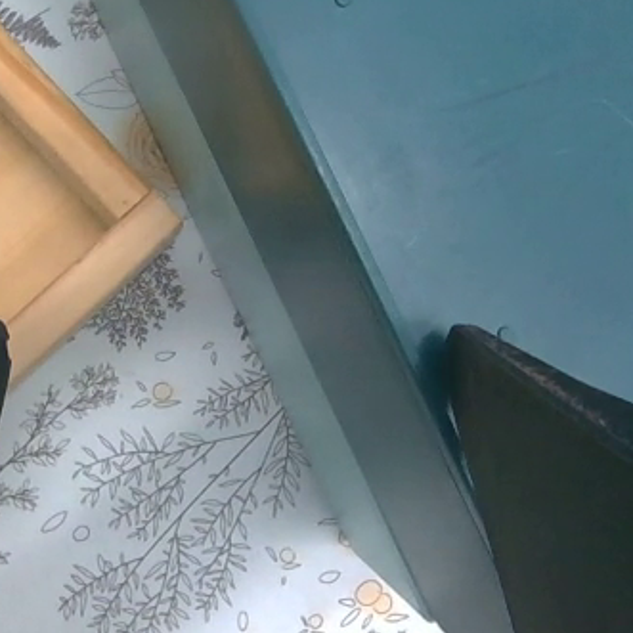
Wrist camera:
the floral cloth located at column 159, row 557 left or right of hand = Left.
